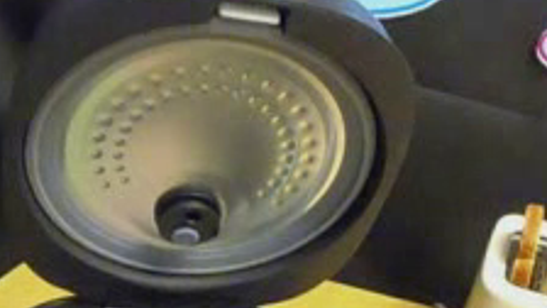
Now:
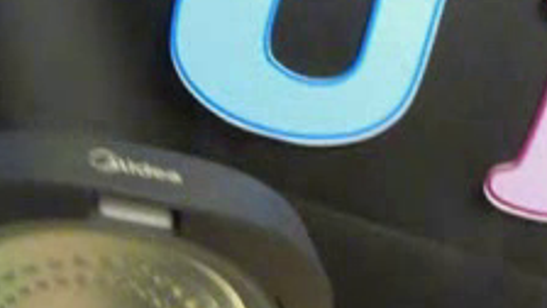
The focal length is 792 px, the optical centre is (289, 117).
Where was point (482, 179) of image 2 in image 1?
[534, 44]
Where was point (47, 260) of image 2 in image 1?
[168, 72]
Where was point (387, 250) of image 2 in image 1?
[450, 114]
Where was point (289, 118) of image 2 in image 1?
out of view
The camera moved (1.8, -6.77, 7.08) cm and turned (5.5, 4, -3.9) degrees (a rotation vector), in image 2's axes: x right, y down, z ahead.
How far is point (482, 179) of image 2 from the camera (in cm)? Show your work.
In image 1: (534, 44)
Lens distortion: too large to triangulate
Depth by eye: about 83.5 cm
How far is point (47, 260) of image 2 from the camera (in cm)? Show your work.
In image 1: (168, 72)
Lens distortion: too large to triangulate
Depth by eye: about 34.7 cm
